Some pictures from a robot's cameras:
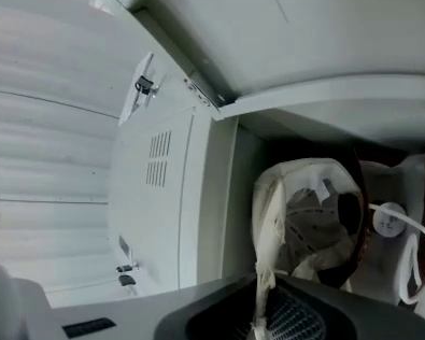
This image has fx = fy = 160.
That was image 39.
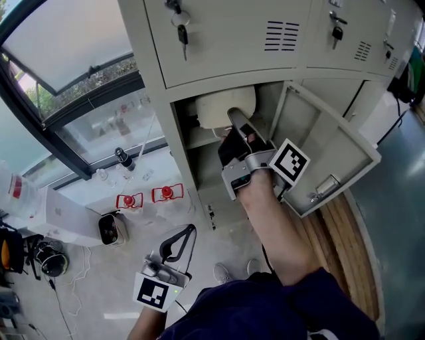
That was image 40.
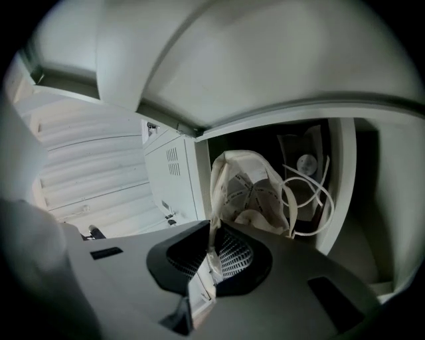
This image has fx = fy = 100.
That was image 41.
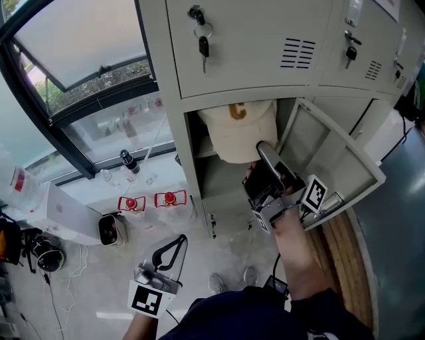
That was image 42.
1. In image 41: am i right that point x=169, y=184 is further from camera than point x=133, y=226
No
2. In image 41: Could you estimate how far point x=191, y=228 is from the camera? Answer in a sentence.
Point x=191, y=228 lies at roughly 85 mm from the camera.
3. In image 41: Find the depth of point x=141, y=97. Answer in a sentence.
The estimated depth of point x=141, y=97 from the camera is 69 mm.
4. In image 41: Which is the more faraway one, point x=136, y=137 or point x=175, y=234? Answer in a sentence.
Between point x=136, y=137 and point x=175, y=234, the more distant from the lens is point x=136, y=137.
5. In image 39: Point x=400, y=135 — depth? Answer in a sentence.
By my estimate, point x=400, y=135 is 96 mm from the camera.
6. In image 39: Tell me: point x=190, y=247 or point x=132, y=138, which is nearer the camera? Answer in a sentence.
Of point x=190, y=247 and point x=132, y=138, the one in front from the camera's view is point x=190, y=247.
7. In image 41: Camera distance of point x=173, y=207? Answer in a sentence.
Point x=173, y=207 has a depth from the camera of 298 mm.
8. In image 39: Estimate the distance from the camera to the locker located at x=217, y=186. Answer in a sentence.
The camera sees the locker located at x=217, y=186 at a depth of 140 mm.
